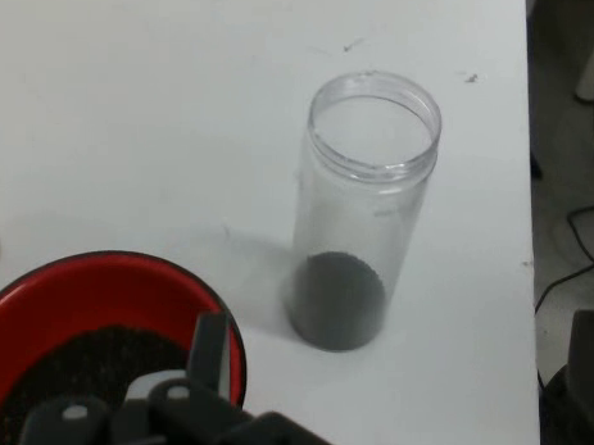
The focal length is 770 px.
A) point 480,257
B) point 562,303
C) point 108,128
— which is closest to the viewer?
point 480,257

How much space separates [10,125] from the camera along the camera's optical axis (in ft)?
1.88

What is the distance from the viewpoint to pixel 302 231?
1.330ft

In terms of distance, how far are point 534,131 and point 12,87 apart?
93.8 centimetres

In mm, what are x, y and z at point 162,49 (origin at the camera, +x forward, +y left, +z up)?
(626, 108, 139)

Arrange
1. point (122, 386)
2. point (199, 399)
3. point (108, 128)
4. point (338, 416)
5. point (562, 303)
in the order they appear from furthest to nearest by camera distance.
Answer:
point (562, 303) > point (108, 128) > point (338, 416) > point (122, 386) > point (199, 399)

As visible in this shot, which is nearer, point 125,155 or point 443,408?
point 443,408

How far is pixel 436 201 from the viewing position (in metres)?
0.55

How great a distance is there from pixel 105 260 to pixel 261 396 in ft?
0.40

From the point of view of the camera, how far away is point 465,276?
0.51m

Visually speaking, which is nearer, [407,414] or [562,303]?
[407,414]

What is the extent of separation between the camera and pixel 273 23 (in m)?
0.65

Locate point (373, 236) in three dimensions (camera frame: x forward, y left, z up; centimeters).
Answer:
(37.6, -3.7, -0.7)

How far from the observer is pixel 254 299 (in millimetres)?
494

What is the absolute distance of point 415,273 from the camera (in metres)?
0.51

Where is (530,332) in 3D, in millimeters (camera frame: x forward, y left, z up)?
(488, -145, -69)

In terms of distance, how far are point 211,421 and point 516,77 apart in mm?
548

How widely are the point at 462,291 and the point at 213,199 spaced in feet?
0.59

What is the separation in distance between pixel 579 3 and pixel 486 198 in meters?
1.10

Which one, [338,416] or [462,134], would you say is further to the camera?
[462,134]

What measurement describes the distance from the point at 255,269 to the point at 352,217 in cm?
15.7

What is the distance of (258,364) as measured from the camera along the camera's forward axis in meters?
0.47

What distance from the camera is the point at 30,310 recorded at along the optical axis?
431 mm
